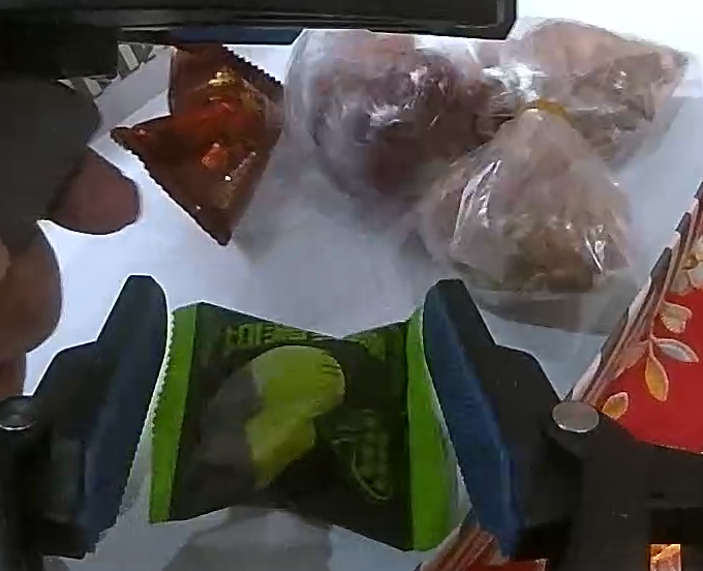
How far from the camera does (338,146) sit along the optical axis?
0.179 meters

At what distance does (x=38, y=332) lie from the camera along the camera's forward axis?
0.109m

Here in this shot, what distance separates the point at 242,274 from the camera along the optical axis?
0.193 m

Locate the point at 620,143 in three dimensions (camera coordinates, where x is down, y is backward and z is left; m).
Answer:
(-0.038, -0.171, -0.079)

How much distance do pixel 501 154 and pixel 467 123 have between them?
0.022m

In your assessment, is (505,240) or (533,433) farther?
(505,240)

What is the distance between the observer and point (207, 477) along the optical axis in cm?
13.9

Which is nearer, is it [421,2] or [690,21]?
[421,2]

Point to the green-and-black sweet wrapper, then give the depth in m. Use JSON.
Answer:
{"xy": [300, 418], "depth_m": 0.143}

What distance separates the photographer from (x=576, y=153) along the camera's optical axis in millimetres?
149

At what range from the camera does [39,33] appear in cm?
7.8

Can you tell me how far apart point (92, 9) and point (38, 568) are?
0.220ft

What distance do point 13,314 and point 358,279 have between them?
0.334ft

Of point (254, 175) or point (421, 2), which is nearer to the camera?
point (421, 2)

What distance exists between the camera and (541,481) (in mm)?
79

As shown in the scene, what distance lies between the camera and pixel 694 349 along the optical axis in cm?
14.7

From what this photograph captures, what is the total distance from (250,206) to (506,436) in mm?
142

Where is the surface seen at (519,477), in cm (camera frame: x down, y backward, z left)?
(2.6, -7.9, -2.2)
